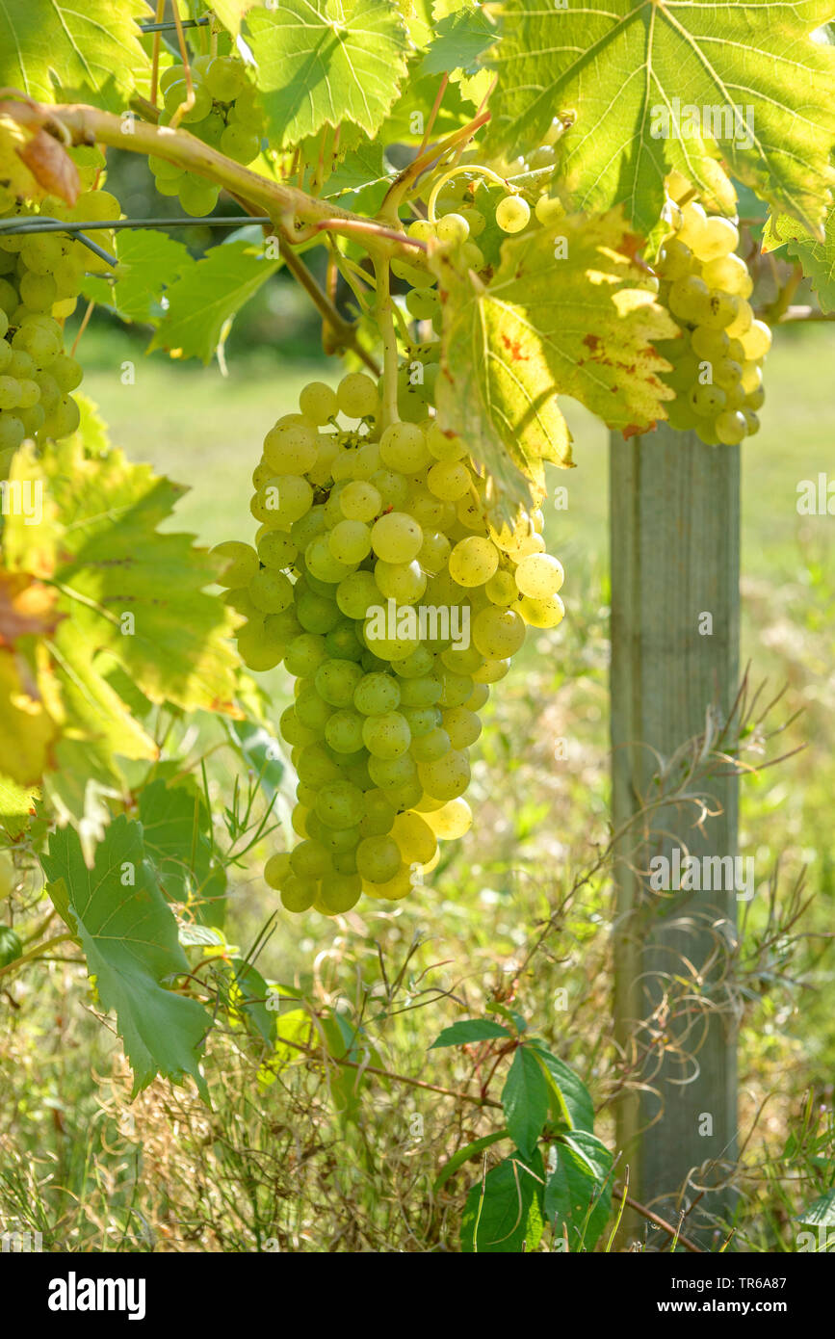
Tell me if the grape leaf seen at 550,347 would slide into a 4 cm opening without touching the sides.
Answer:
no
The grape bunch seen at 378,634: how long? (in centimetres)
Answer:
19.6 cm
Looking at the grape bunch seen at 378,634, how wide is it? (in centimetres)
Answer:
12.0 cm
